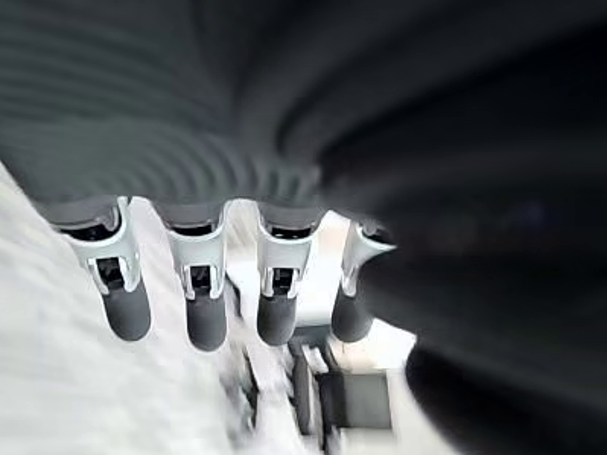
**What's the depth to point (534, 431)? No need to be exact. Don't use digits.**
seven centimetres

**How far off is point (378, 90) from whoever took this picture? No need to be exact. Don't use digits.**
seven centimetres

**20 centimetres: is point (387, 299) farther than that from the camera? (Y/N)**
N

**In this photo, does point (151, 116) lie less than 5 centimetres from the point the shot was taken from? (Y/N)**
N

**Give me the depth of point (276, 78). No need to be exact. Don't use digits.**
seven centimetres

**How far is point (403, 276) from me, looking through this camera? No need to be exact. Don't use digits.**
eight centimetres

